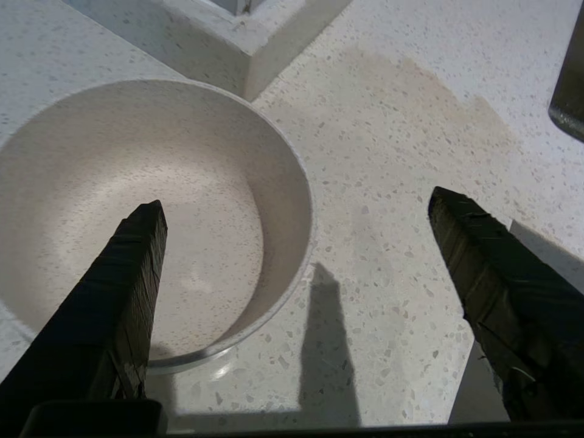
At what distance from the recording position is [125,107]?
179 millimetres

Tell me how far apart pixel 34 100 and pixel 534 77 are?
0.376 m

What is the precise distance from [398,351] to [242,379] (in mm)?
82

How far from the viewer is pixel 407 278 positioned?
0.749 ft

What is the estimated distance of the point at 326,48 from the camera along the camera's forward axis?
1.010 ft

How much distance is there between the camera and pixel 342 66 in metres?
0.305

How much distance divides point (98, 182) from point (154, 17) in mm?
111

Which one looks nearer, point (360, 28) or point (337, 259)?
point (337, 259)

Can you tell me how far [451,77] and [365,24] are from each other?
0.083 metres

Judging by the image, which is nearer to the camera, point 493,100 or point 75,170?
point 75,170

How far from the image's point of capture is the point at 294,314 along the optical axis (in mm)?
199

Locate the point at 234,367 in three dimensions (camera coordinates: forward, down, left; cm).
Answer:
(17.8, 6.8, 2.7)

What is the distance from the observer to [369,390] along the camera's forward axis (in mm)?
190

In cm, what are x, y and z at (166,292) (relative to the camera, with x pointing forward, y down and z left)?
(18.2, 3.5, 6.0)

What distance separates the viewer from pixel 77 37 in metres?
0.252

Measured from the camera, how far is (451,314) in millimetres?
222

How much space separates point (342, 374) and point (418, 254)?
0.290 feet

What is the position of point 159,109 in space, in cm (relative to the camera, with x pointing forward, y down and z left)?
(18.5, -5.3, 6.4)

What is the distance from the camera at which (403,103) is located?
0.303 meters

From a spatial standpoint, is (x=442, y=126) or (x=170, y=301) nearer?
(x=170, y=301)

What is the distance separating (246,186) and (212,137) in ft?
0.104
